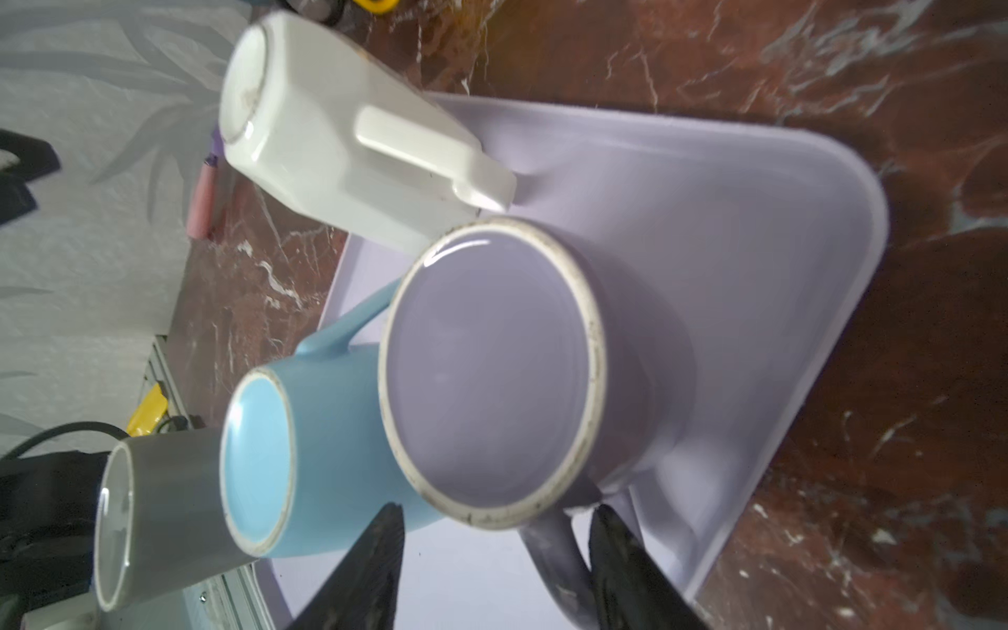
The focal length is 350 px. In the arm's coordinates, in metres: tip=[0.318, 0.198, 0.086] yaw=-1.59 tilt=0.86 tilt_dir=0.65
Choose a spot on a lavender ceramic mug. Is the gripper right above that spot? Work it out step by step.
Lavender ceramic mug: at (516, 388)
Where the gripper would land: (486, 520)
Offset right in the image ≈ 0.014 m
Offset up in the image ≈ 0.032 m
Image right, in the arm's axes = (cos(yaw), sin(yaw)) = (cos(-1.59), sin(-1.59)) = (-0.019, -1.000)
Image up, in the arm's axes = (-sin(yaw), cos(yaw)) = (1.000, -0.019)
Move = offset right * image right + offset up * image up = 0.014 * (-0.019, -1.000) + 0.032 * (1.000, -0.019) = (0.032, -0.015) m
Goal = tip + move = (0.318, 0.198) + (0.032, -0.015) = (0.350, 0.183) m
Distance to move = sqrt(0.032^2 + (-0.015)^2) = 0.035 m
Lined up (within 0.02 m)? 0.035 >= 0.02, so no
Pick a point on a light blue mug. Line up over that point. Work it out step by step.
Light blue mug: at (310, 469)
Where the gripper would land: (486, 520)
Offset right in the image ≈ -0.052 m
Offset up in the image ≈ 0.010 m
Image right, in the arm's axes = (cos(yaw), sin(yaw)) = (cos(-1.59), sin(-1.59)) = (-0.019, -1.000)
Image up, in the arm's axes = (-sin(yaw), cos(yaw)) = (1.000, -0.019)
Move = offset right * image right + offset up * image up = -0.052 * (-0.019, -1.000) + 0.010 * (1.000, -0.019) = (0.011, 0.052) m
Goal = tip + move = (0.318, 0.198) + (0.011, 0.052) = (0.329, 0.250) m
Distance to move = sqrt(0.011^2 + 0.052^2) = 0.053 m
Lined up before moving (within 0.02 m)? 0.053 >= 0.02, so no
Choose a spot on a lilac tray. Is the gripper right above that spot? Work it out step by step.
Lilac tray: at (743, 215)
Where the gripper would land: (486, 520)
Offset right in the image ≈ 0.066 m
Offset up in the image ≈ 0.090 m
Image right, in the arm's axes = (cos(yaw), sin(yaw)) = (cos(-1.59), sin(-1.59)) = (-0.019, -1.000)
Image up, in the arm's axes = (-sin(yaw), cos(yaw)) = (1.000, -0.019)
Move = offset right * image right + offset up * image up = 0.066 * (-0.019, -1.000) + 0.090 * (1.000, -0.019) = (0.089, -0.068) m
Goal = tip + move = (0.318, 0.198) + (0.089, -0.068) = (0.407, 0.130) m
Distance to move = sqrt(0.089^2 + (-0.068)^2) = 0.112 m
Lined up (within 0.02 m)? 0.112 >= 0.02, so no
